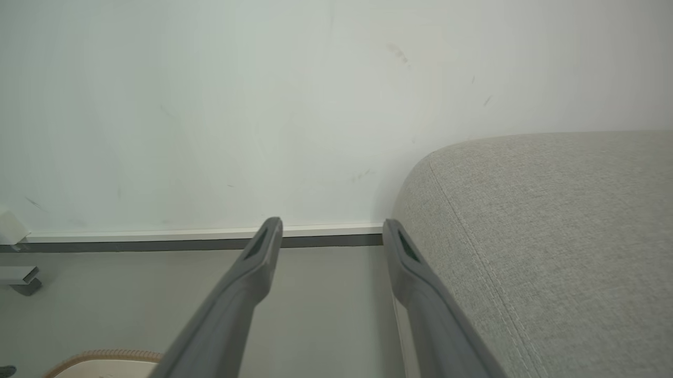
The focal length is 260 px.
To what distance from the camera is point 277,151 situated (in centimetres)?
51.0

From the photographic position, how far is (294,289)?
22.46 inches

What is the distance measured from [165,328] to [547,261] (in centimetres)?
63.9

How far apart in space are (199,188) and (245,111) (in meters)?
0.22

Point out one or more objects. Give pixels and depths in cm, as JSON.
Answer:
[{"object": "wall", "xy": [331, 189], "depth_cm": 56.4}]

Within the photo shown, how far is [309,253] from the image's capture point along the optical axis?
0.65 metres

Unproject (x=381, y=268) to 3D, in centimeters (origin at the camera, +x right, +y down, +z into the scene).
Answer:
(10.8, 14.3, 60.4)

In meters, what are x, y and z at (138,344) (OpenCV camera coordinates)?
(-0.394, 0.272, 0.484)

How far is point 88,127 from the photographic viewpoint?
48.3 centimetres

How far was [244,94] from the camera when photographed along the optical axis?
1.455 ft

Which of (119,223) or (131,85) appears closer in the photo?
(131,85)

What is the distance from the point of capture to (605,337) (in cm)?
13.2

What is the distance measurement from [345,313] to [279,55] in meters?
0.49

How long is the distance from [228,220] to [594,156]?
65.7 centimetres

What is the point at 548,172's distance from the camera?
0.791 ft

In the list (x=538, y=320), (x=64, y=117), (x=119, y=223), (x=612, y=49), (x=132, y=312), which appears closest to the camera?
(x=538, y=320)

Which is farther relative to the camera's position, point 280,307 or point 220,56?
point 280,307

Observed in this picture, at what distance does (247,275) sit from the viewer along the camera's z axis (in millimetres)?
77
